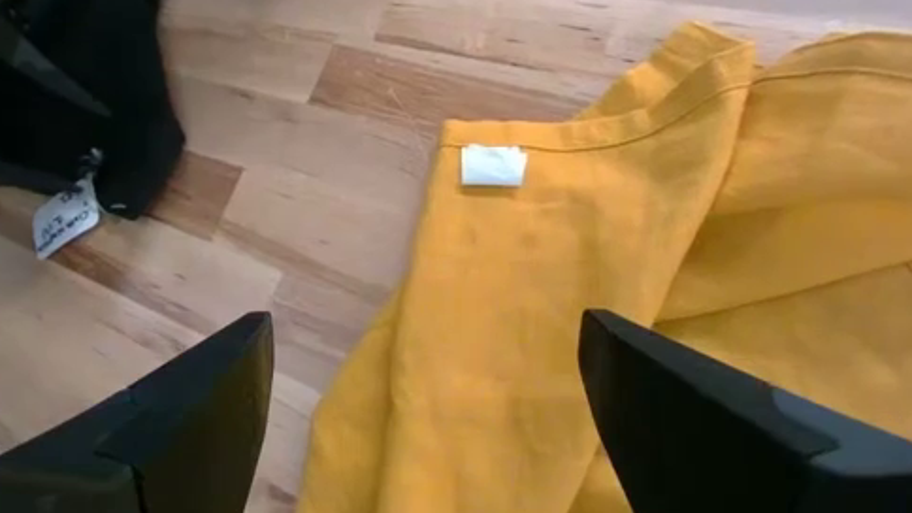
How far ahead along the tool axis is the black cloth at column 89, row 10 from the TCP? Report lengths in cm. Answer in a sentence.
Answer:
The fingertips would draw even with the black cloth at column 89, row 10 after a forward move of 32.6 centimetres.
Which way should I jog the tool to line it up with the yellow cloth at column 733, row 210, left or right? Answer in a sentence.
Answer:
The side of the gripper that the yellow cloth at column 733, row 210 is on is the right.
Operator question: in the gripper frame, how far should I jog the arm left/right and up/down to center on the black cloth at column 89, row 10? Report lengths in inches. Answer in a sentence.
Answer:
The alignment correction needed for the black cloth at column 89, row 10 in the end effector's frame is 7.8 inches to the left and 2.0 inches up.
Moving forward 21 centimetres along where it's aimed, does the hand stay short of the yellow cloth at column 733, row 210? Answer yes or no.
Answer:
no
